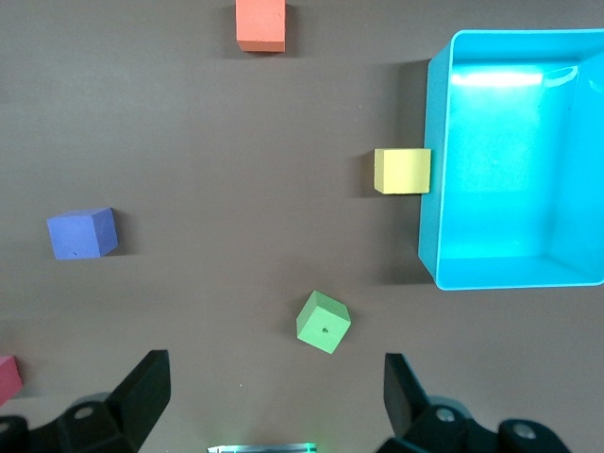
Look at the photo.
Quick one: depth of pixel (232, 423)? 646 mm
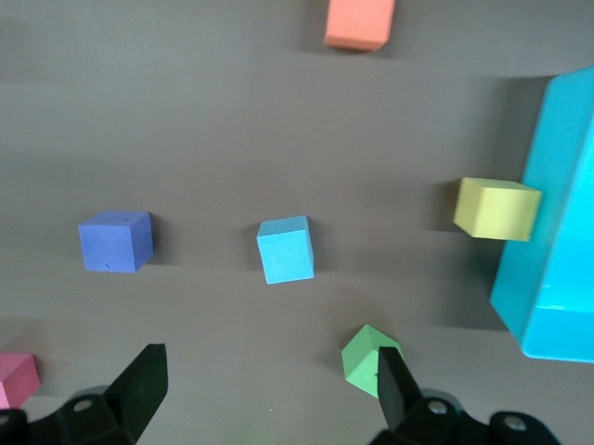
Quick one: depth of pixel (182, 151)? 447 mm
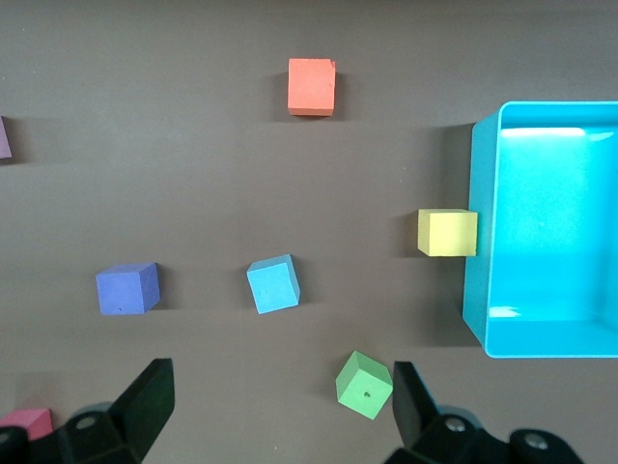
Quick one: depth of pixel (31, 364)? 599 mm
